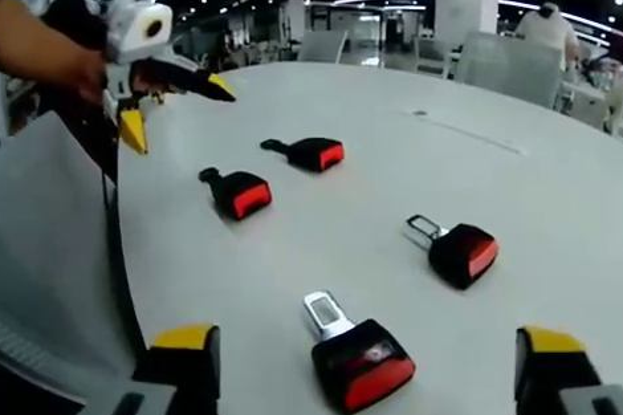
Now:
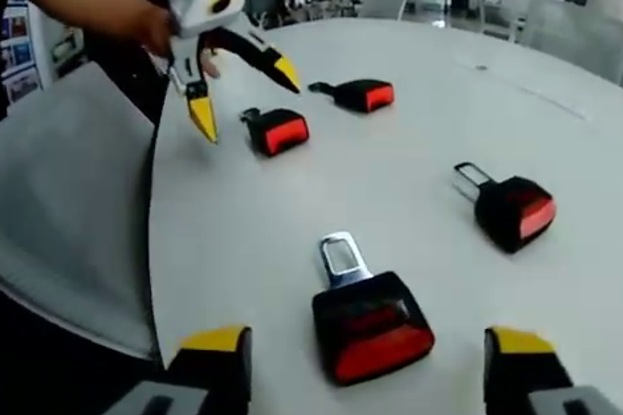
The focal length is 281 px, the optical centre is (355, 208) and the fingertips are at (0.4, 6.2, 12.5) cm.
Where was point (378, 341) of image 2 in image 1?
[371, 375]
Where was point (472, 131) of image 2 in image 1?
[417, 181]
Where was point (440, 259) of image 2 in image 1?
[404, 303]
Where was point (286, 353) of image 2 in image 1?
[295, 397]
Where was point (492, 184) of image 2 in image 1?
[441, 234]
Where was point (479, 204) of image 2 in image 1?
[431, 252]
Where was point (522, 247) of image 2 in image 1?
[472, 283]
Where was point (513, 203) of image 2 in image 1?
[461, 249]
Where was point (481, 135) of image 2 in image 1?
[425, 183]
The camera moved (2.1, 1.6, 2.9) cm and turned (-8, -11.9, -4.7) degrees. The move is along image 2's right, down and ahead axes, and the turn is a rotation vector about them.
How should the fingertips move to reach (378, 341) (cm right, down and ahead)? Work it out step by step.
In image 1: (371, 375)
Lens distortion: noticeable, but triangulation still works here
Without the rotation = (371, 375) rotated by (8, 11.9, 4.7) degrees = (416, 332)
Disparity in x = 416 - 378 = 38 px
Pixels from centre = 416 - 355 = 61 px
Depth = (focal length * move right - pixels from centre * move ahead) / disparity = (281 * 2.1 - 61 * 2.9) / 38 = (590.1 - 176.9) / 38 = 413.2 / 38 = 10.9 cm
Right of the camera: about 0.9 cm
Down from the camera: about 5.6 cm
From the fingertips = (right, down, depth) - fingertips = (0.9, 5.6, 10.9) - (0.4, 6.2, 12.5) = (0.5, -0.6, -1.6) cm
Between the fingers? yes
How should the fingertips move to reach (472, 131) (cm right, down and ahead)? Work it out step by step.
In image 1: (417, 181)
Lens distortion: too large to triangulate
Estimated depth: about 28.5 cm
Right of the camera: about 13.0 cm
Down from the camera: about -8.6 cm
From the fingertips = (right, down, depth) - fingertips = (13.0, -8.6, 28.5) - (0.4, 6.2, 12.5) = (12.6, -14.8, 16.0) cm
Between the fingers? no
